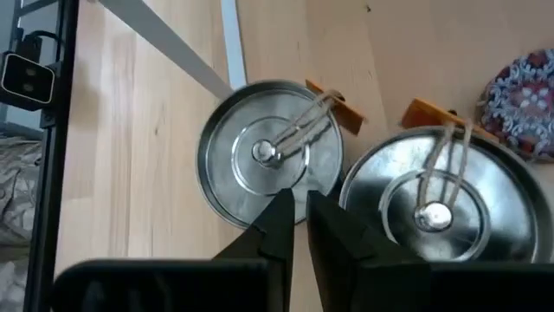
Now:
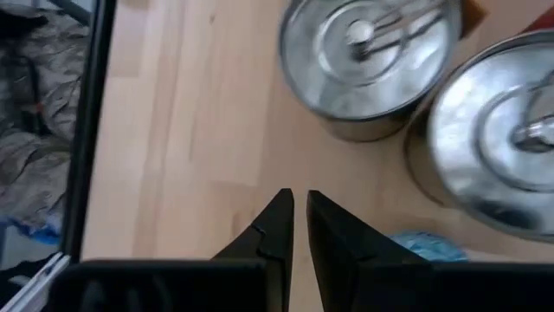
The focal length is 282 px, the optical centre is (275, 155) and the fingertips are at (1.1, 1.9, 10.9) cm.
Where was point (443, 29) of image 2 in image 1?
[333, 135]
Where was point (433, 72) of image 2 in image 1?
[334, 172]
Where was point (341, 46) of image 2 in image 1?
[253, 161]
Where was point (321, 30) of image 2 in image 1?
[234, 149]
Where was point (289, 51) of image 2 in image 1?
[210, 176]
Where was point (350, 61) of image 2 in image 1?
[262, 173]
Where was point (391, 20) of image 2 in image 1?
[291, 132]
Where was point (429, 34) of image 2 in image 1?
[323, 140]
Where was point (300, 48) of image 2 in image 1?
[218, 169]
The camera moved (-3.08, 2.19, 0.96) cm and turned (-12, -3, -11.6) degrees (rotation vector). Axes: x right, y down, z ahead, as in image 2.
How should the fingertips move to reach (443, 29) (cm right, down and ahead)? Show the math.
Same point in image 1: (333, 135)
Lens distortion: small
With the camera's turn undone = (333, 135) rotated by (12, 3, 11.6) degrees = (360, 88)
Shift in x = 360 - 443 = -83 px
Pixels from centre = 360 - 275 = 85 px
Depth = (focal length · move right - pixels from centre · move ahead) / shift = (282 · (-3.08) - 85 · 0.96) / (-83) = (-868.56 - 81.6) / (-83) = -950.16 / (-83) = 11.4 cm
Right of the camera ≈ 6.9 cm
Down from the camera ≈ -5.2 cm
Offset = (right, down, depth) - fingertips = (6.9, -5.2, 11.4) - (1.1, 1.9, 10.9) = (5.8, -7.1, 0.5) cm
If I closed now, would that point be between the fingertips? no
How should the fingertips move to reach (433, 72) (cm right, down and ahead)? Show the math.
Same point in image 1: (334, 172)
Lens distortion: small
With the camera's turn undone = (334, 172) rotated by (12, 3, 11.6) degrees = (351, 126)
Shift in x = 351 - 433 = -82 px
Pixels from centre = 351 - 275 = 76 px
Depth = (focal length · move right - pixels from centre · move ahead) / shift = (282 · (-3.08) - 76 · 0.96) / (-82) = (-868.56 - 72.96) / (-82) = -941.52 / (-82) = 11.5 cm
Right of the camera = (x - centre x) · depth / focal length = (433 - 275) · 11.5 / 282 = 6.4 cm
Down from the camera = (y - centre y) · depth / focal length = (72 - 155) · 11.5 / 282 = -3.4 cm
Offset = (right, down, depth) - fingertips = (6.4, -3.4, 11.5) - (1.1, 1.9, 10.9) = (5.3, -5.3, 0.6) cm
If I closed now, would that point be between the fingertips? no
